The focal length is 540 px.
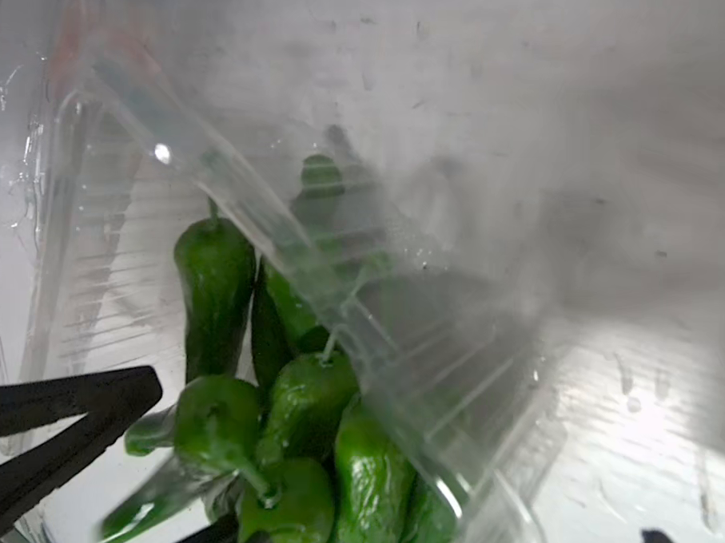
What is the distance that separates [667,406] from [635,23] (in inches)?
2.86

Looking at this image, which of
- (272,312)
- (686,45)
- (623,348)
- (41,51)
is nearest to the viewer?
(686,45)

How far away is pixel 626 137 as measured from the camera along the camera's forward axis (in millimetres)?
97

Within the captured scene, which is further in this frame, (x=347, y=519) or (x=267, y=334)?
(x=267, y=334)

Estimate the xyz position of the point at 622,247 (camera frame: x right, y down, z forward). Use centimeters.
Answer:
(5.4, -0.5, 10.3)

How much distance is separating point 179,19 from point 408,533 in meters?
0.159

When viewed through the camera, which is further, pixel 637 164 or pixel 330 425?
pixel 330 425

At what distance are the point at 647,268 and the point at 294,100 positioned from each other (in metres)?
0.104

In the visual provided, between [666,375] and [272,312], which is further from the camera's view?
[272,312]

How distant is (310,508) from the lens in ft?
0.389

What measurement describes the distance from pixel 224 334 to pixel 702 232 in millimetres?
115

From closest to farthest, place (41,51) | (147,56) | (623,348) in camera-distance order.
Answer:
(623,348)
(147,56)
(41,51)

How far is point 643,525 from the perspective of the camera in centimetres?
11.5

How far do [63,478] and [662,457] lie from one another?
0.163 m

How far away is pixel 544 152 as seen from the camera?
0.358ft

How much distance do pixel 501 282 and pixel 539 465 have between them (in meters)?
0.045

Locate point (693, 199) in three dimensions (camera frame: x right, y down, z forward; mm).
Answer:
(62, -13, 92)

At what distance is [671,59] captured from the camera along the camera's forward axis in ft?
0.291

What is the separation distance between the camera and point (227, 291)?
0.144 metres

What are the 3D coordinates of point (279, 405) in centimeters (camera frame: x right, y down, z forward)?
(-1.7, 2.8, 12.6)

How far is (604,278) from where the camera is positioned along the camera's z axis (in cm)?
10.7

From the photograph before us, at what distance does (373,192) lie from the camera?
144mm

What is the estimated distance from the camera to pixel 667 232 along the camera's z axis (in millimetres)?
97
